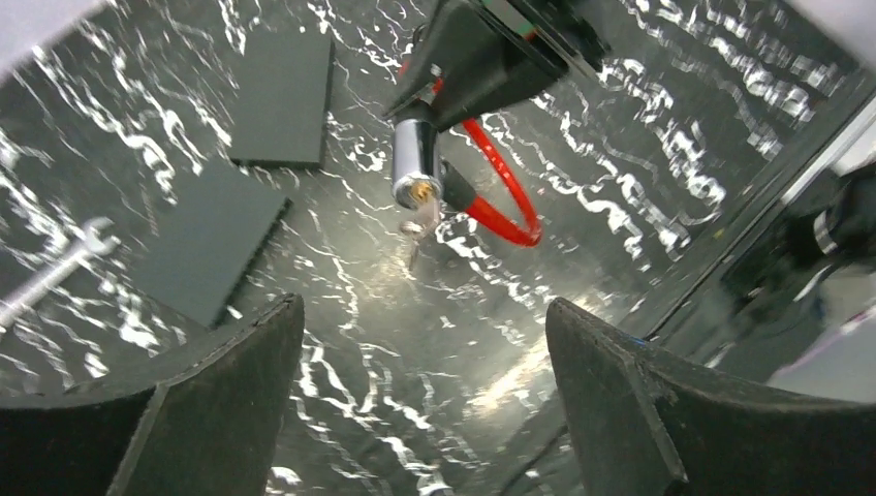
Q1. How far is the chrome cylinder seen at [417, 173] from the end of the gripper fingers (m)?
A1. 0.075 metres.

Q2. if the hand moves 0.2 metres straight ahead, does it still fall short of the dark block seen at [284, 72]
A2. yep

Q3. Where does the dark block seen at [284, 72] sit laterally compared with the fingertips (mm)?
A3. From here, 163 millimetres to the left.

